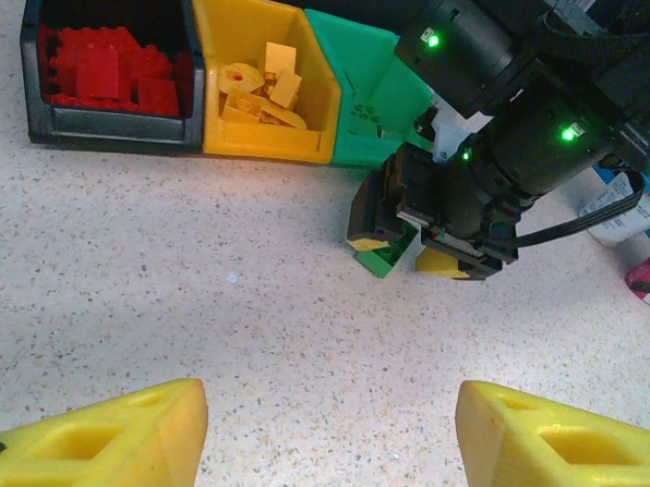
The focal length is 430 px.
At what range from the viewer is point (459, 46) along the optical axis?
216 mm

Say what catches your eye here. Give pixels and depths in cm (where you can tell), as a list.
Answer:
- black bin (107, 129): 31.7 cm
- green bin (358, 101)
- yellow bin (265, 139): 37.4 cm

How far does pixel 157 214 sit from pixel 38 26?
0.15 m

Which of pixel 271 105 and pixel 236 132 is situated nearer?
pixel 236 132

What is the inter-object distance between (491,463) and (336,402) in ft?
0.78

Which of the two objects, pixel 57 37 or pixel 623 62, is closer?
pixel 623 62

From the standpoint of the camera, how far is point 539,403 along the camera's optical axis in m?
0.08

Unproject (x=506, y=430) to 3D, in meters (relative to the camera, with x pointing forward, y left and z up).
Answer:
(0.068, -0.030, -0.031)

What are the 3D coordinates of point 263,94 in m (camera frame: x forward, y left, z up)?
(0.424, 0.061, 0.149)

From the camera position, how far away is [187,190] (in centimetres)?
35.8

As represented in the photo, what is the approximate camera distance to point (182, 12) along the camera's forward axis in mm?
371

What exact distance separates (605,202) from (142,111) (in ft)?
1.82

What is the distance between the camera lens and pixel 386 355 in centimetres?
33.9

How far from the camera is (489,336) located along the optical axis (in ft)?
1.29

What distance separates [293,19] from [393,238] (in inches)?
11.34

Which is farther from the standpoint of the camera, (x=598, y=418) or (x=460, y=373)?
(x=460, y=373)

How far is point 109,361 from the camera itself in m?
0.26

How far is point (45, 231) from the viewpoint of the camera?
0.29m
